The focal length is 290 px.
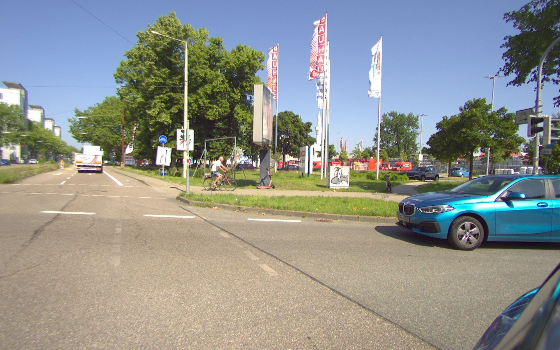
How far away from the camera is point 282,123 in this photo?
39032 mm

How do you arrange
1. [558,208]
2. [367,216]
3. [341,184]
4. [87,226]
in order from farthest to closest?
[341,184]
[367,216]
[87,226]
[558,208]

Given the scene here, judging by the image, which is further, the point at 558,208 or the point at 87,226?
the point at 87,226

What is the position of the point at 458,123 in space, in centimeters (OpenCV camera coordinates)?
(1525, -390, 2423)

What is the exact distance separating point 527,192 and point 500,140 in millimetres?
21853

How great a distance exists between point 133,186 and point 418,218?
16.2m

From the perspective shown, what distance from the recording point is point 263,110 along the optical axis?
14.8 m

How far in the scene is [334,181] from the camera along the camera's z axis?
16.4 metres

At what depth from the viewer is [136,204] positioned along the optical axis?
10.0 m

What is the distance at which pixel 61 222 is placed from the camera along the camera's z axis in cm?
691

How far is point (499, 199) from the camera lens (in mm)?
5543

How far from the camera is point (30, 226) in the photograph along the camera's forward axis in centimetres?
640

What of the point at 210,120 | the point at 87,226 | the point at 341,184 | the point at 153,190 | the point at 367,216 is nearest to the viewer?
the point at 87,226

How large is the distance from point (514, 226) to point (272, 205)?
19.8ft

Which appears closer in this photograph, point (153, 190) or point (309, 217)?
point (309, 217)

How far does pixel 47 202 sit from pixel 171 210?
4630 mm

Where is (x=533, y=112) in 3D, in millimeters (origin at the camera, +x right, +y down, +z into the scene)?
(7953, -1760, 8945)

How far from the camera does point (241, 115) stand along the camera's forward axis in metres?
39.0

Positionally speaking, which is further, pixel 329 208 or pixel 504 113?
pixel 504 113

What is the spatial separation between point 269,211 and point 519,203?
612 cm

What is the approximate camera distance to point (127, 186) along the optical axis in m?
17.2

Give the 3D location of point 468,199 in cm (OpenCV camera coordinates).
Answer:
(367, 52, 553)

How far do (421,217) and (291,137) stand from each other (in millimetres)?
37072
